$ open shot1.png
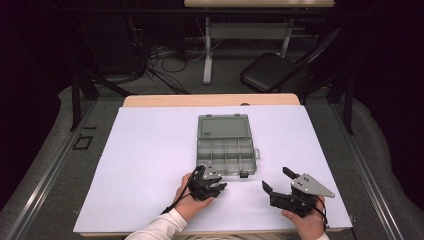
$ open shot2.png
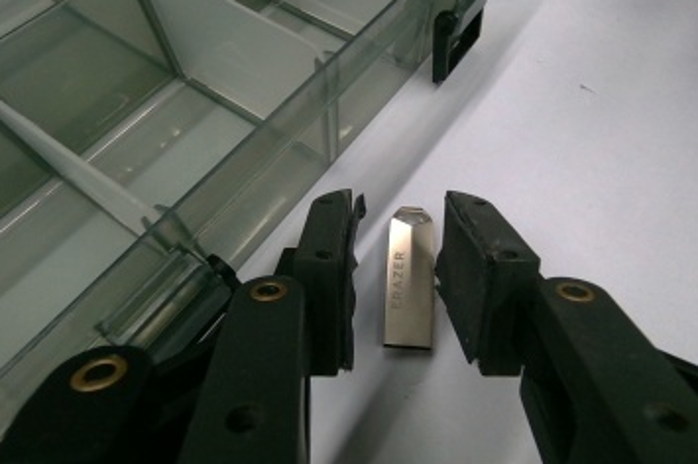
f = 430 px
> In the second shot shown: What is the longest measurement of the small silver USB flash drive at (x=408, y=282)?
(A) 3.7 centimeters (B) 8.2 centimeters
(A)
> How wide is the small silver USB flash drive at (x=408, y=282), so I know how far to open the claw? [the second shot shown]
1.2 centimeters
